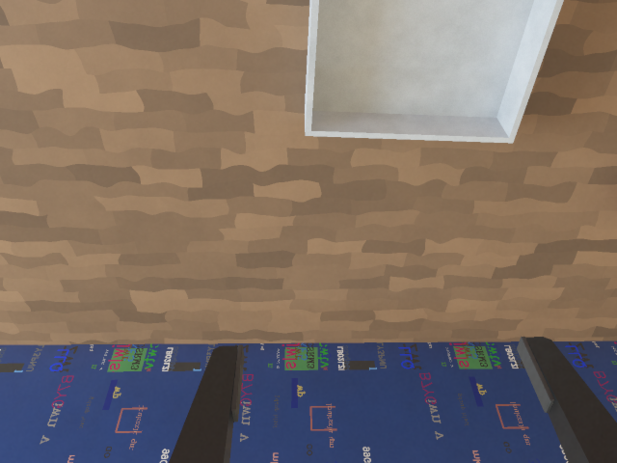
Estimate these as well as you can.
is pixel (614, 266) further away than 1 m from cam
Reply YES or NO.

NO.

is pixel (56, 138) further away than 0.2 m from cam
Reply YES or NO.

YES.

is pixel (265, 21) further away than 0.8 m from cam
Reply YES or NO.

NO.

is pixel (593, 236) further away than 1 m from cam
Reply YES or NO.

NO.

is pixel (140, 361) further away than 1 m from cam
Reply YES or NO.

NO.

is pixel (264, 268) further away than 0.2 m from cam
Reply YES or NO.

YES.

